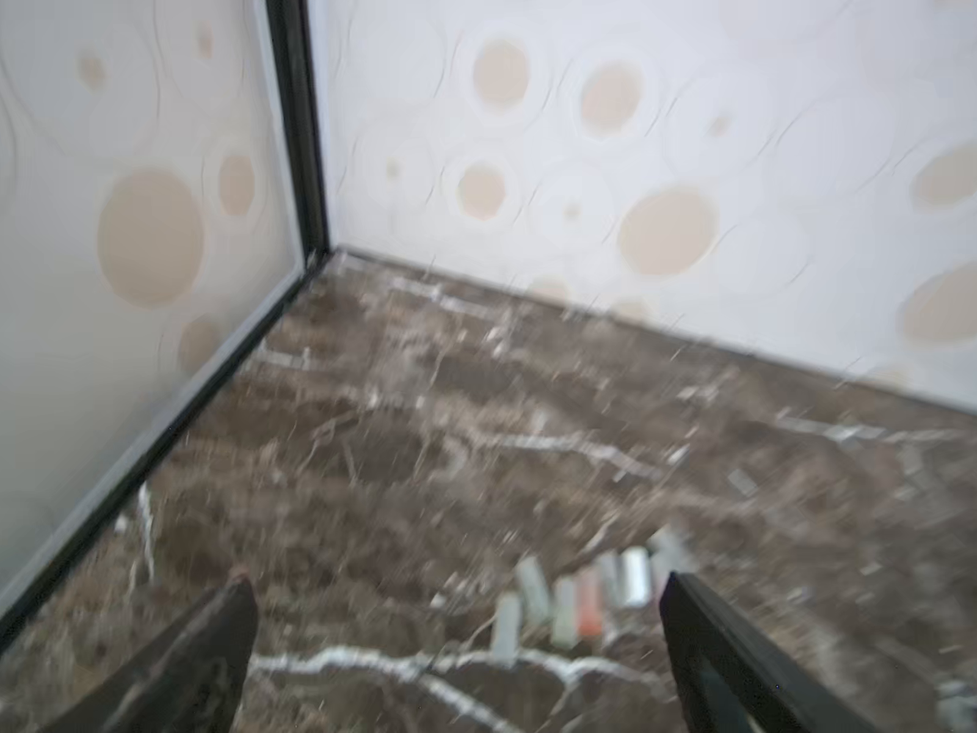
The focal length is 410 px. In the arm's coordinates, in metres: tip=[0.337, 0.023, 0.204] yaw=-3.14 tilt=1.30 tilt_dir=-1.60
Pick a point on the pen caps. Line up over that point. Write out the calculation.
Pen caps: at (582, 596)
Going straight down, the gripper lands: below the image
Error right in the image ~ 0.110 m
Error up in the image ~ 0.072 m
Image right, in the arm's axes = (cos(yaw), sin(yaw)) = (cos(-3.14), sin(-3.14)) = (-1.000, -0.002)
Image up, in the arm's axes = (-sin(yaw), cos(yaw)) = (0.002, -1.000)
Move = error right * image right + error up * image up = 0.110 * (-1.000, -0.002) + 0.072 * (0.002, -1.000) = (-0.110, -0.072) m
Goal = tip + move = (0.337, 0.023) + (-0.110, -0.072) = (0.227, -0.049) m
Length of the move = sqrt((-0.110)**2 + (-0.072)**2) = 0.131 m
Lined up before moving (within 0.02 m)? 0.131 >= 0.02, so no
